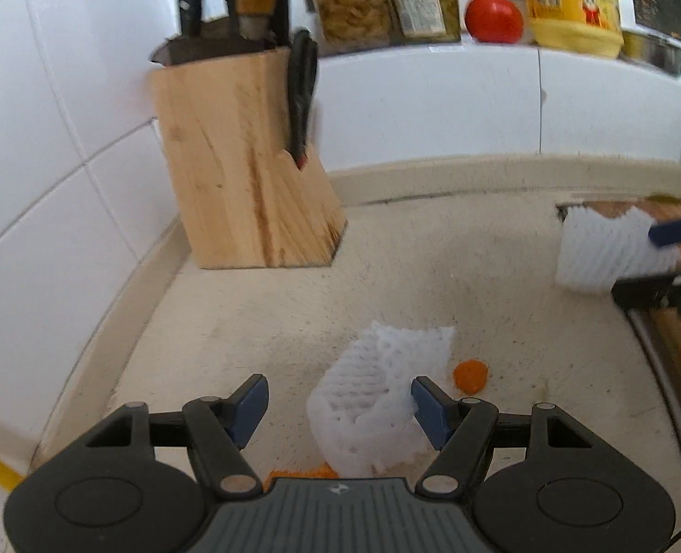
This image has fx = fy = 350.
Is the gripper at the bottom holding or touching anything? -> Possibly touching the white foam netting
I'm checking: pixel (454, 394) further than 30 centimeters from the camera? -> no
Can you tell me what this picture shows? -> A black two-fingered gripper reaches over a pale kitchen counter with white foam netting, small orange pieces and a wooden knife block on it, with a row of food items along a ledge behind.
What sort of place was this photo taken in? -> A kitchen countertop
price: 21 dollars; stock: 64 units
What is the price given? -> The price is 21 dollars.
